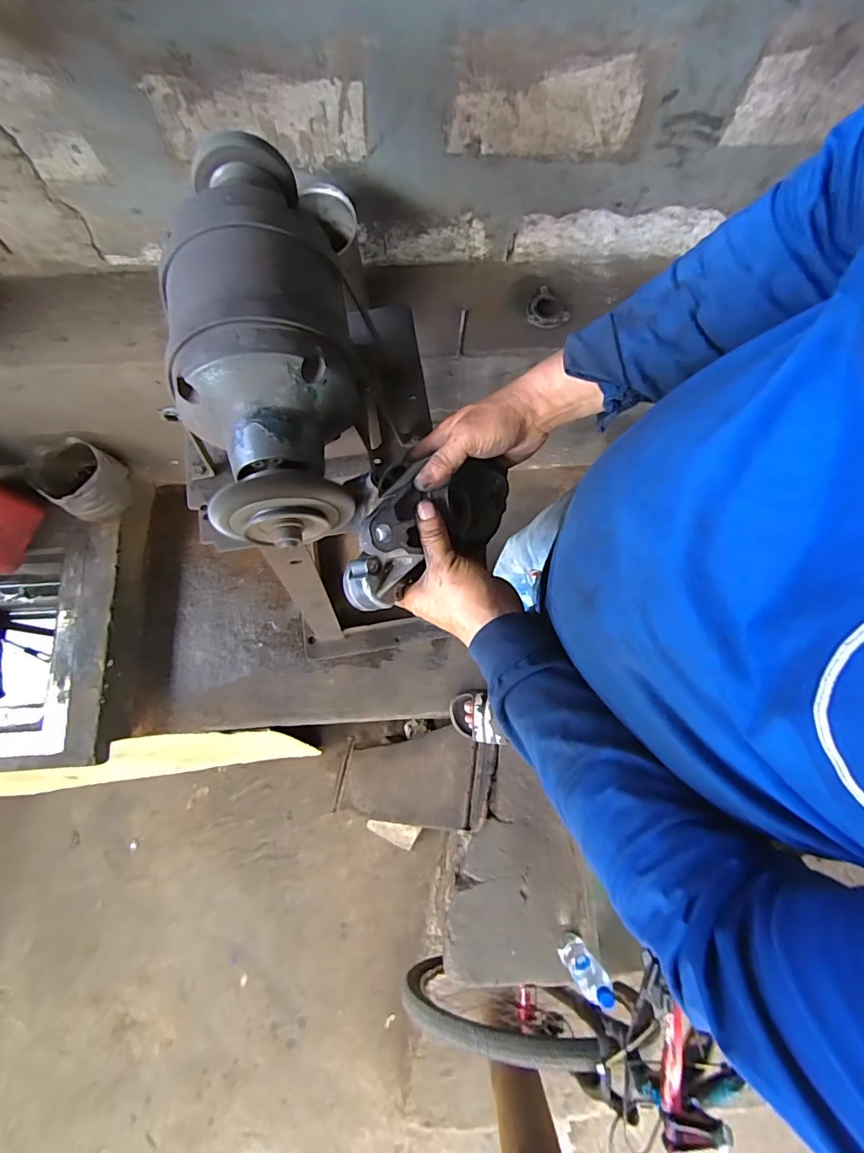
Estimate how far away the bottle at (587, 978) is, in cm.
103.4
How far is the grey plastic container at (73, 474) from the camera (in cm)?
117.9
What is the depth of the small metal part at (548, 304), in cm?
92.9
